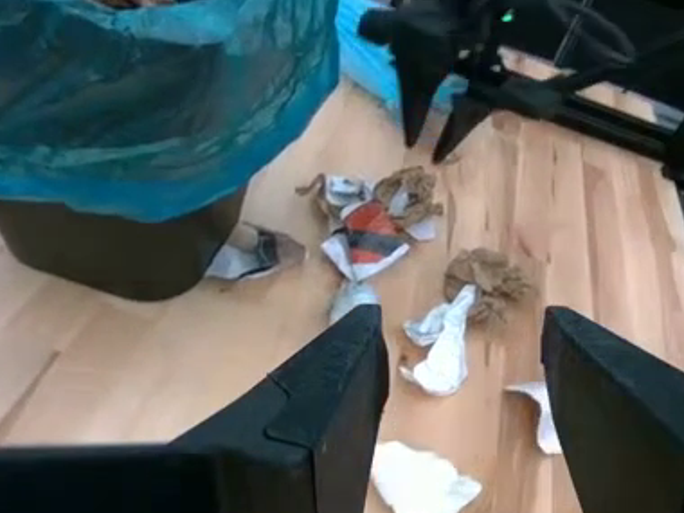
Q1. My fingers need to get to the bag at pixel (83, 105). Left or right, up or down, forward or back, by how much each in cm? Reply in plain English.
A1. For the tool tip to get to the bag at pixel (83, 105), move it 16.7 centimeters left, 2.1 centimeters up and 18.1 centimeters forward.

Q2. My fingers need to get to the white scrap at pixel (423, 488). Left or right, up or down, forward or back, by how much each in cm? Reply in plain English.
A2. For the tool tip to get to the white scrap at pixel (423, 488), move it 0.5 centimeters left, 22.9 centimeters down and 20.5 centimeters forward.

